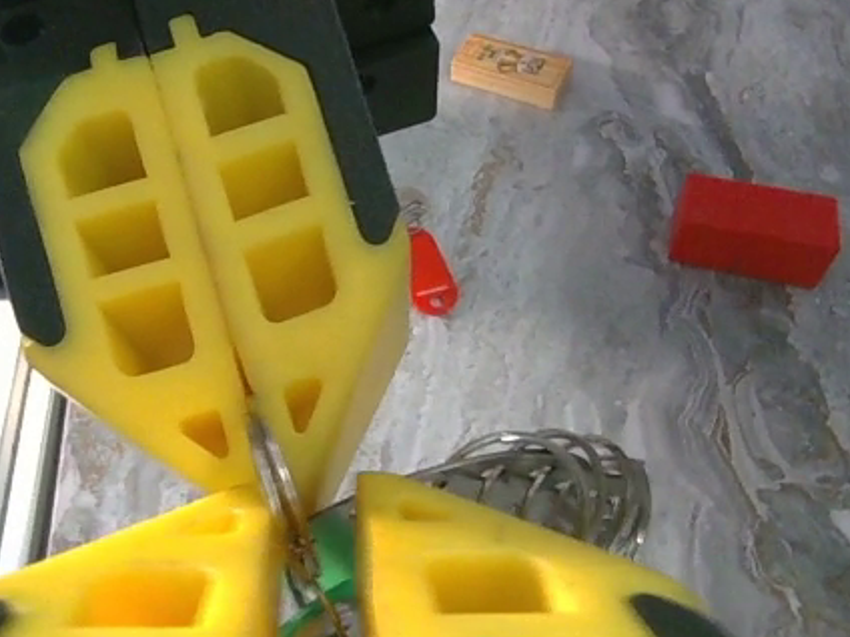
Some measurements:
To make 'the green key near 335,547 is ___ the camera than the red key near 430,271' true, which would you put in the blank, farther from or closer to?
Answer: Closer to
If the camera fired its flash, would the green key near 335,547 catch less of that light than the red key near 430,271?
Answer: No
